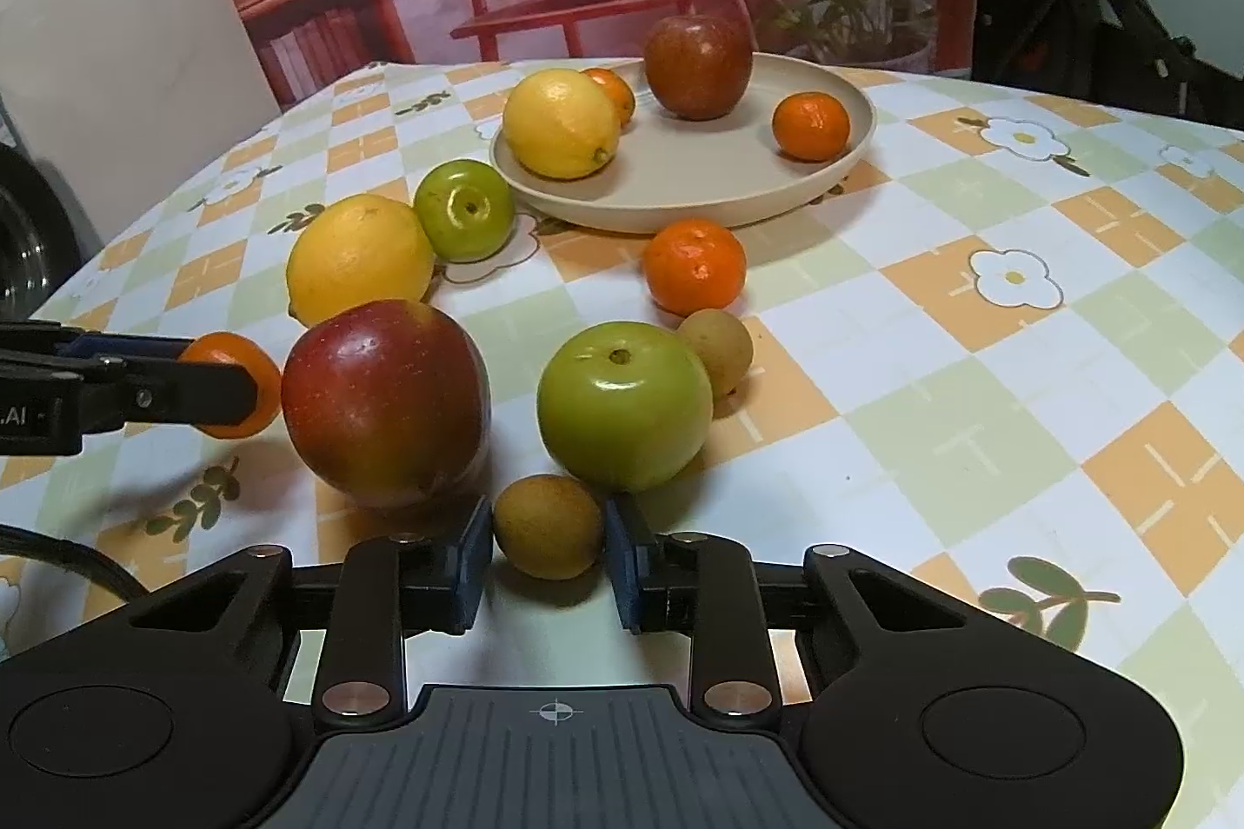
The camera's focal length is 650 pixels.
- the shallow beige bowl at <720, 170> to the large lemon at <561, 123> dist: 3 in
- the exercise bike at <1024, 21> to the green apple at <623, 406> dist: 50 in
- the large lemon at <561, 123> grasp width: 2 in
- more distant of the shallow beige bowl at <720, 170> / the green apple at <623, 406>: The shallow beige bowl
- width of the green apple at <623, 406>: 2 in
